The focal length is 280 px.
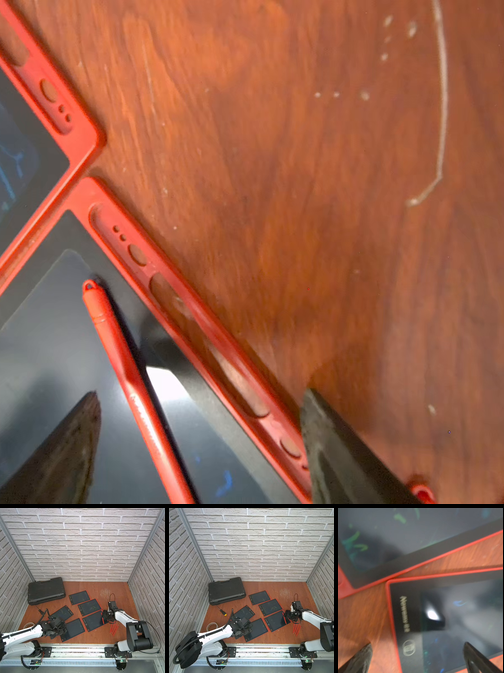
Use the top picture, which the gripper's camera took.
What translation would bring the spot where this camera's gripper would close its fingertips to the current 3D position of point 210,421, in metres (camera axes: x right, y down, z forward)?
(0.000, 0.008, 0.009)

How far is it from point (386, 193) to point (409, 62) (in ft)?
0.10

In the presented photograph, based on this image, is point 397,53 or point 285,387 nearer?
point 397,53

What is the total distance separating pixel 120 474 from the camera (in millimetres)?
114

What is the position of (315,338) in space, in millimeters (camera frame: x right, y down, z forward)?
(19, 25, 94)

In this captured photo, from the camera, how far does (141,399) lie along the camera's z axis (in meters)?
0.10

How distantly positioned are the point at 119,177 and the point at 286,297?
67 mm

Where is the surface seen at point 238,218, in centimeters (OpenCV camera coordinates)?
(-0.5, -1.0, 8.9)

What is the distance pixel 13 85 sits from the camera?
0.287ft

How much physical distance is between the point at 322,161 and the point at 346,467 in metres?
0.07

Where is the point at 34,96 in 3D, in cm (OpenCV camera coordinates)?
(-7.7, -5.1, 8.8)

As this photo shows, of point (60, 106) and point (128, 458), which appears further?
point (128, 458)

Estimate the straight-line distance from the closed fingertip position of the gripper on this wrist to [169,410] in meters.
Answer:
0.02

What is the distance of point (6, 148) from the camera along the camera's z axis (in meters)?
0.09

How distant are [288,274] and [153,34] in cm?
8.0

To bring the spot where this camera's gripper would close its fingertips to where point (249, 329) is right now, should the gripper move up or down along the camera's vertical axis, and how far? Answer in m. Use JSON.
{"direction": "up", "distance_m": 0.025}

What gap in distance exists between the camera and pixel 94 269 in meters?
0.10

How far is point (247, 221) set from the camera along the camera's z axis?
0.291 feet

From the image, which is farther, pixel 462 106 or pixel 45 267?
pixel 45 267

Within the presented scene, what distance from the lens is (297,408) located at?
9.9 cm

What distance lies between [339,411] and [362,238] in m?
0.05

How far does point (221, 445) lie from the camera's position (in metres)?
0.10

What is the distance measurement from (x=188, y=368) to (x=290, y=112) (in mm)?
85

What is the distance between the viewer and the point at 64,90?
0.08 m

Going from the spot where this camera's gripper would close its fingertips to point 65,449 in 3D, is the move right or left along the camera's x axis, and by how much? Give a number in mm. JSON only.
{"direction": "left", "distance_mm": 30}
